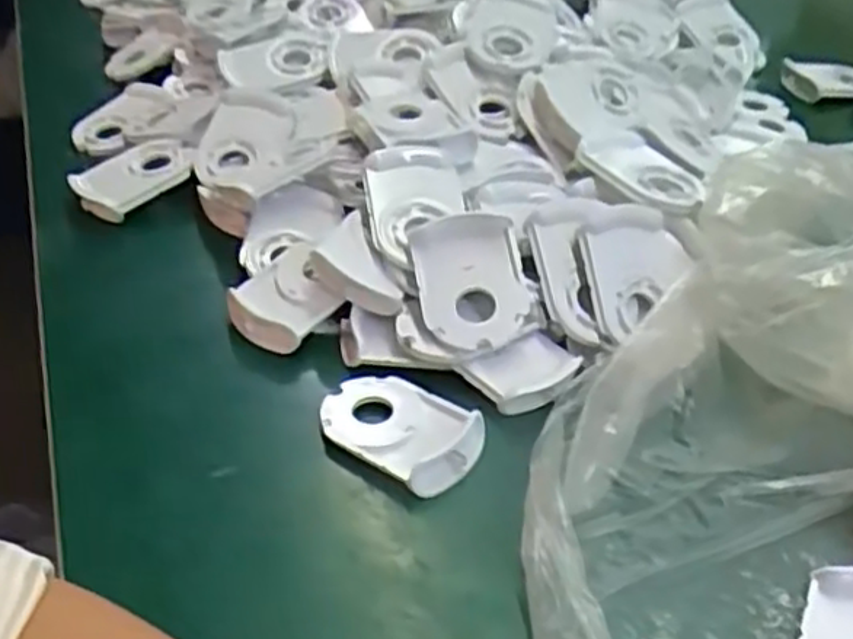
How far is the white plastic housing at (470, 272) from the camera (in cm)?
49.3
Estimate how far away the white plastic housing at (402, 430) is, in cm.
45.5
